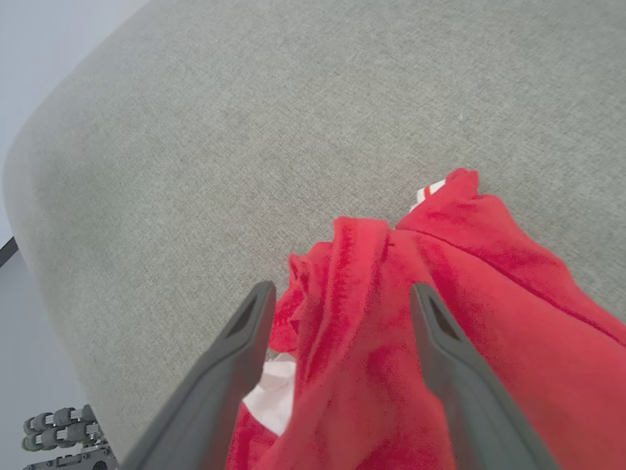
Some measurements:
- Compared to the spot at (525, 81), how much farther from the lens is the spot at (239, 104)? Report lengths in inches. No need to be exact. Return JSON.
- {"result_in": 3}
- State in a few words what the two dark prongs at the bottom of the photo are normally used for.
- Gripping and picking up objects
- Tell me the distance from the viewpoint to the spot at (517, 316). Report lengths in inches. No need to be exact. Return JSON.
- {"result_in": 5}
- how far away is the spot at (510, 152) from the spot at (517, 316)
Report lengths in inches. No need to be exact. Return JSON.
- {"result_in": 4}
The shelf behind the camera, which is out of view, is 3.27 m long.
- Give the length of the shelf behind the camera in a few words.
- 3.27 m
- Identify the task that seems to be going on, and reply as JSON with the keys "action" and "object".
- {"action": "picking up or handling", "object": "red cloth"}
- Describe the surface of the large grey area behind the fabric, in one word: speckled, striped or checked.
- Speckled
